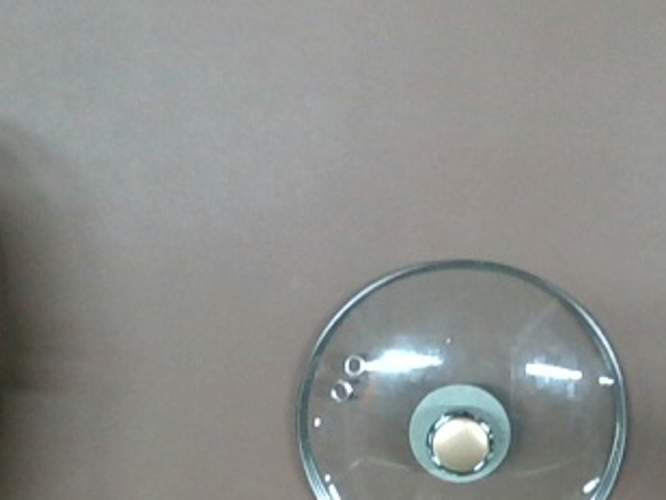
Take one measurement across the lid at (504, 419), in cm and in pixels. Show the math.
Actual size ≈ 24.2 cm
Opposite edges: (298, 419), (628, 419)
Apparent size = 628 − 298 = 330 px
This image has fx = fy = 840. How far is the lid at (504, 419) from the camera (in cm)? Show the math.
Depth = focal length × actual size ÷ apparent size = 840 × 24.2 ÷ 330 = 61.6 cm
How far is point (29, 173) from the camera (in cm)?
59.8
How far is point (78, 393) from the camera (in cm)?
62.0
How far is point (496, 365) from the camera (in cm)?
60.9
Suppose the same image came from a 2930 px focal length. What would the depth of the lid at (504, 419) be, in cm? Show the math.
Depth = focal length × actual size ÷ apparent size = 2930 × 24.2 ÷ 330 = 214.9 cm
